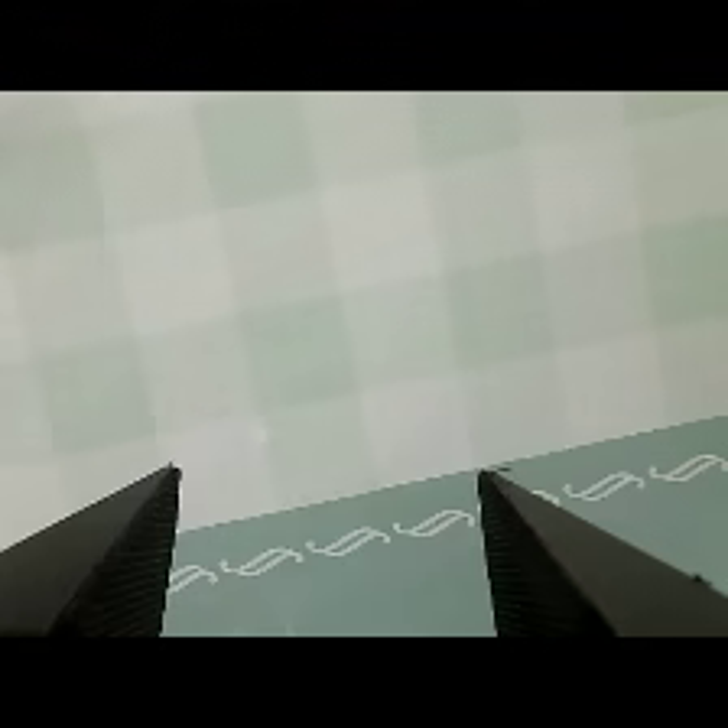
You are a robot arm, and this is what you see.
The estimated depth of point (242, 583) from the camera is 30.8 cm.
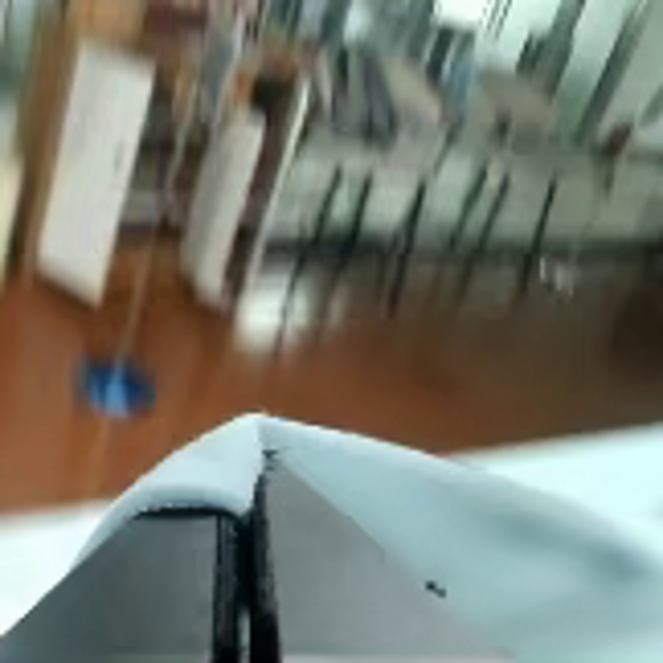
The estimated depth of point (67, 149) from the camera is 344.7 cm.
